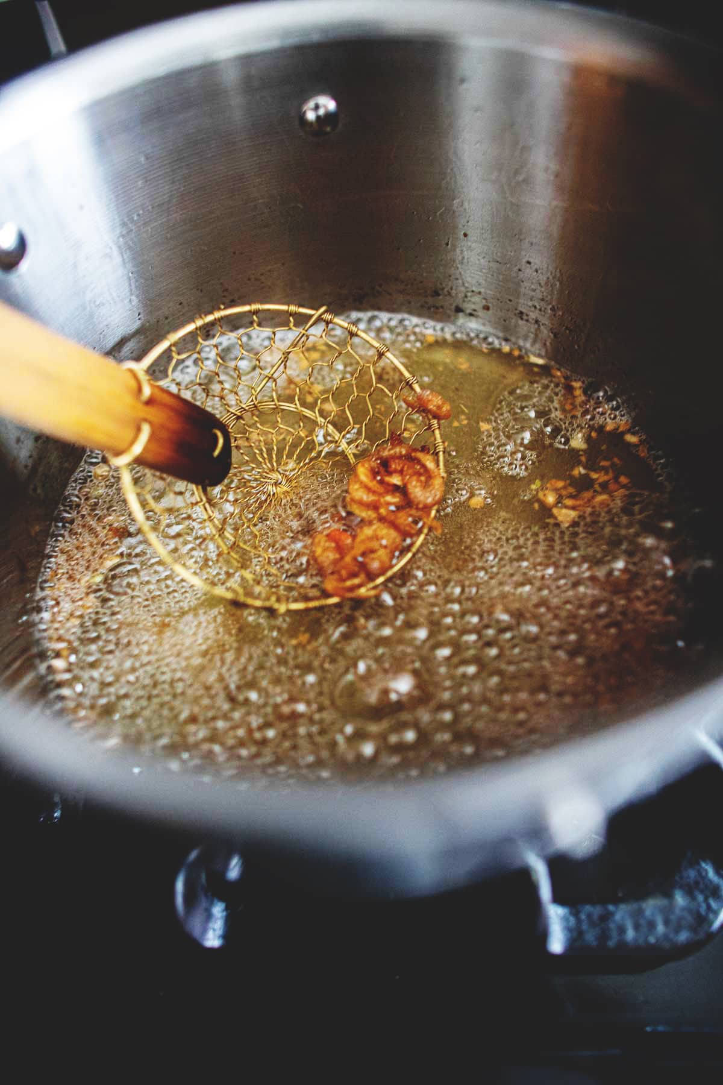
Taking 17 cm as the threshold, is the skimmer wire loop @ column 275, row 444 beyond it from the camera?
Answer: Yes.
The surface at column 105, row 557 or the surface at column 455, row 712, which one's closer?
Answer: The surface at column 455, row 712.
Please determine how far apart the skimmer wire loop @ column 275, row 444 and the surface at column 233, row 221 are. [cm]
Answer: Approx. 8.0 cm.
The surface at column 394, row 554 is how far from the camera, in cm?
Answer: Approx. 28.8 cm.
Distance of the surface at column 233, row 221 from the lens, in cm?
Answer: Approx. 32.6 cm.
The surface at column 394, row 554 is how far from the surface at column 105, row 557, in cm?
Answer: Approx. 9.3 cm.
